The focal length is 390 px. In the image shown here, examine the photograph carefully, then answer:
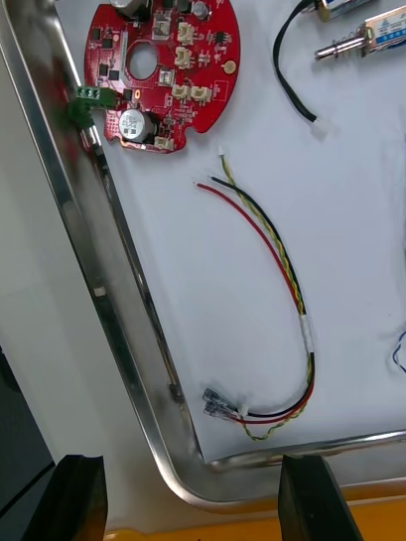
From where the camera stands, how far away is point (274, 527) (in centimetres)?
27.0

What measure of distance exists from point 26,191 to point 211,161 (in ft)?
0.398

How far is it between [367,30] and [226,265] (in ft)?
0.449

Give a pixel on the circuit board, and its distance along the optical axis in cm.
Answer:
[164, 53], 20.4 cm

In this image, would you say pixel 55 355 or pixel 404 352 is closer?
pixel 404 352

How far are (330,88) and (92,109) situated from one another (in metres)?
0.131

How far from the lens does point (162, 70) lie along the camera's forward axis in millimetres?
206

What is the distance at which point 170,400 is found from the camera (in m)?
0.255

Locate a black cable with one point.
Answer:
(279, 68)

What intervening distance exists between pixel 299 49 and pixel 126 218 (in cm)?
13.1

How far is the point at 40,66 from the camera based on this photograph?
0.206 meters

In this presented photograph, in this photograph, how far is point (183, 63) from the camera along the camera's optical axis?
19.7 cm

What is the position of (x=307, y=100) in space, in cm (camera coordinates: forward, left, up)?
(20.7, -5.5, 8.9)

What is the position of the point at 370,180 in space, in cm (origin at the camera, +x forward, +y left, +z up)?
(21.2, -9.0, 4.8)

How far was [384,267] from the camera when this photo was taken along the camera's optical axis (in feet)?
0.728

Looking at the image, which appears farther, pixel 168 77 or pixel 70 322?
pixel 70 322

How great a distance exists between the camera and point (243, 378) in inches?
9.90

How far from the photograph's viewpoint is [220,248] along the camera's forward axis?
233mm

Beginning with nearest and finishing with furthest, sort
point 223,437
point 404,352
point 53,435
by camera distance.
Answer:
point 404,352 → point 223,437 → point 53,435
